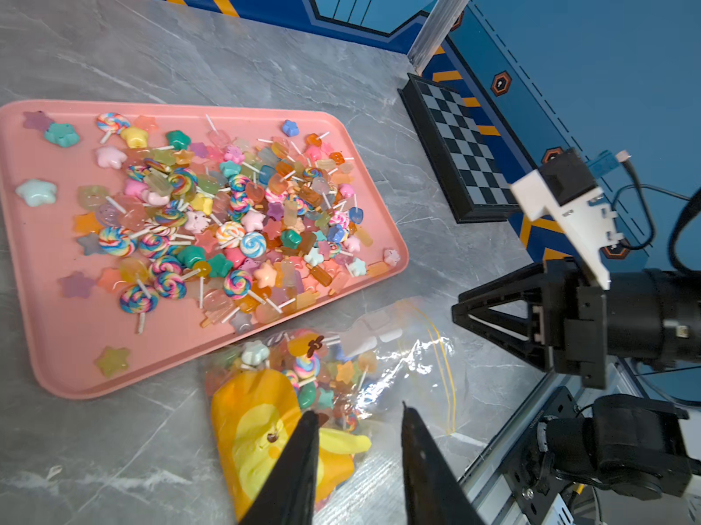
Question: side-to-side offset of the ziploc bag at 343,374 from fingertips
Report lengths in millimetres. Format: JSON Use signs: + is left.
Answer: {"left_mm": 15}

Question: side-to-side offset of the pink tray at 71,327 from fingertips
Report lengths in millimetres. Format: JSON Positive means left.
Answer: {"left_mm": 224}

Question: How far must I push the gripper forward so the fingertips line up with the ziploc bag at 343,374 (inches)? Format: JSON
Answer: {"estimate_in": 4.4}

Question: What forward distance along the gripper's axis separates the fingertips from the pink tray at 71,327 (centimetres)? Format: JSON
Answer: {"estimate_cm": 11.8}

